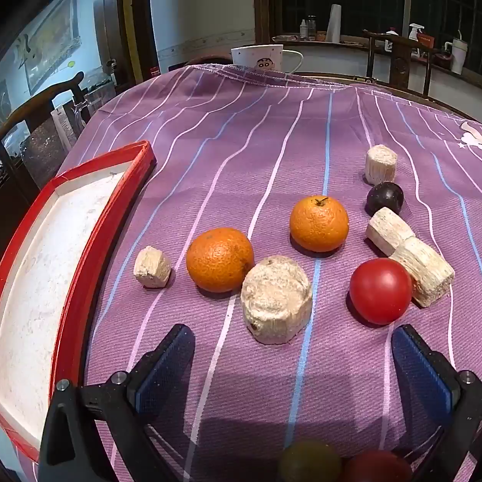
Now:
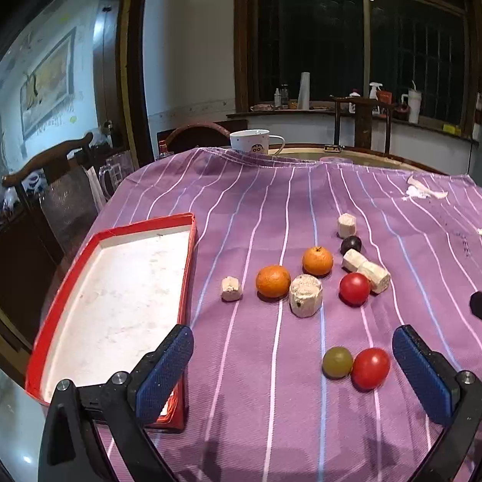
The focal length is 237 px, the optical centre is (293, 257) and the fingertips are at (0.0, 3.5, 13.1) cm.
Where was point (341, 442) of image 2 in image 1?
out of view
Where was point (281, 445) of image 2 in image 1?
out of view
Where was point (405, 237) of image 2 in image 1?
[471, 201]
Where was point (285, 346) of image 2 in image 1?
[222, 398]
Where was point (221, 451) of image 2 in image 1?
out of view
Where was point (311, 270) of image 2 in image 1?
[302, 242]
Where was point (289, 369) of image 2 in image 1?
[226, 441]
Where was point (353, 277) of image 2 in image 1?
[381, 269]
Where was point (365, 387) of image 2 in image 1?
out of view
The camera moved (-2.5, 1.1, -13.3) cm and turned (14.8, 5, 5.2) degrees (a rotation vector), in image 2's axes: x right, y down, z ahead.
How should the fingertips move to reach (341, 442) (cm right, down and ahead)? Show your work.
Same point in image 1: out of view, so can't triangulate
Estimated depth ≈ 13.1 cm
Right of the camera ≈ 3.5 cm
Down from the camera ≈ 13.5 cm
Offset = (right, down, depth) − fingertips = (3.5, 13.5, 13.1) − (0.0, 3.5, 13.1) = (3.5, 10.0, 0.0) cm
Between the fingers? no
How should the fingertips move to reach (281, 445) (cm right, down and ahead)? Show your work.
Same point in image 1: out of view, so can't triangulate
Estimated depth ≈ 13.1 cm
Right of the camera ≈ -0.9 cm
Down from the camera ≈ 13.6 cm
Offset = (right, down, depth) − fingertips = (-0.9, 13.6, 13.1) − (0.0, 3.5, 13.1) = (-0.9, 10.1, 0.0) cm
Between the fingers? no
